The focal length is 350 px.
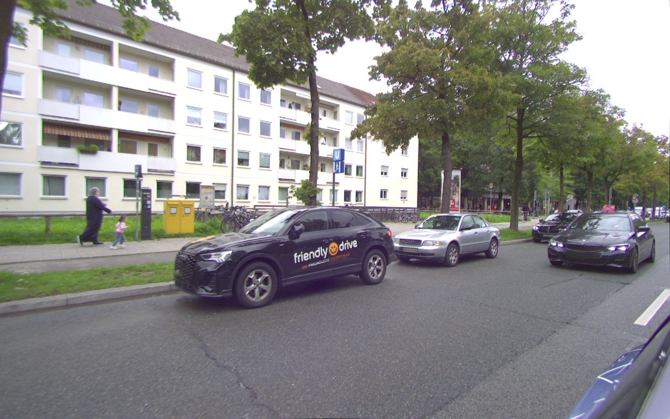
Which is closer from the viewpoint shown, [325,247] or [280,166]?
[325,247]

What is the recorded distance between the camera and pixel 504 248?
44.0 ft

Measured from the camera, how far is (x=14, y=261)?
7.60 meters

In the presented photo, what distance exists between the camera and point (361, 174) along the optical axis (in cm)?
4151

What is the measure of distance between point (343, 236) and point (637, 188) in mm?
48449

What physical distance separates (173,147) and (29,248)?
19175mm

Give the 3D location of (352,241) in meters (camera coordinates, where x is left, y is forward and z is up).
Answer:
(-0.42, 6.56, -0.66)

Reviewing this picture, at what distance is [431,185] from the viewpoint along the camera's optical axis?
52.7 metres

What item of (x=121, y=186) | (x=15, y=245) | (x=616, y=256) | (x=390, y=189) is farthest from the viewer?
(x=390, y=189)

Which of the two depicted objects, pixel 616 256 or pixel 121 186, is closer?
pixel 616 256

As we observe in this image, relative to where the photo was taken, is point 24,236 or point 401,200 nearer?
point 24,236

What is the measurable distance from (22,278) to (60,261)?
2.12 m

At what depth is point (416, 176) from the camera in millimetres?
48495

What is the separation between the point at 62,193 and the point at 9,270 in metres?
19.7

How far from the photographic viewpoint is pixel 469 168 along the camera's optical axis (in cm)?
5478

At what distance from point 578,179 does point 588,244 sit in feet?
261

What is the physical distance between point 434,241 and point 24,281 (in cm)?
857

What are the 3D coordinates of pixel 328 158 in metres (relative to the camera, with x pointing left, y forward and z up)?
(0.28, 39.30, 5.15)

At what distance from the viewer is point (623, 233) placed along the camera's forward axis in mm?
8502

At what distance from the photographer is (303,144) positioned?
3526cm

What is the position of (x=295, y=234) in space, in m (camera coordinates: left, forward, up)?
(0.59, 5.77, -0.47)

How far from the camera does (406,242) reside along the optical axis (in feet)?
31.0

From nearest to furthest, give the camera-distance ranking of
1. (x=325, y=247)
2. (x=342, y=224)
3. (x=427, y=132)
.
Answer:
(x=325, y=247), (x=342, y=224), (x=427, y=132)
